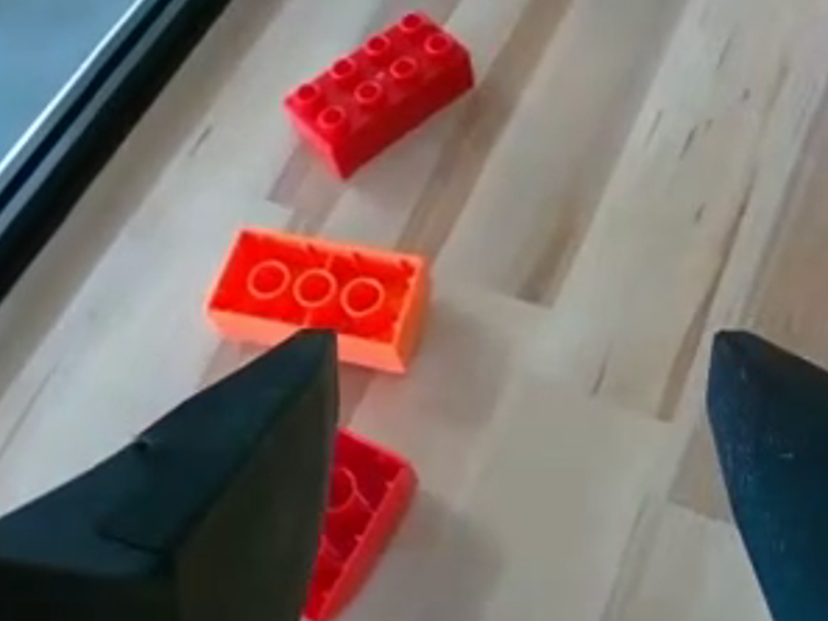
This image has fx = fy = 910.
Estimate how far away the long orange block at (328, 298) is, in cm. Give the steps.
Physical size ≈ 6.7 cm
Edge pixels: (221, 276), (423, 318)
Apparent size = √((423 − 221)² + (318 − 276)²) = 206 px
Distance from the camera = focal length × physical size ÷ apparent size = 910 × 6.7 ÷ 206 = 29.6 cm
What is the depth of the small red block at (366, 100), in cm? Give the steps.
Physical size ≈ 6.5 cm
Edge pixels: (308, 142), (451, 40)
Apparent size = √((451 − 308)² + (142 − 40)²) = 176 px
Distance from the camera = focal length × physical size ÷ apparent size = 910 × 6.5 ÷ 176 = 33.6 cm
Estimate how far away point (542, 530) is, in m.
0.253
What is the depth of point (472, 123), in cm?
33.7
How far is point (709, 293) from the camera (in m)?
0.286
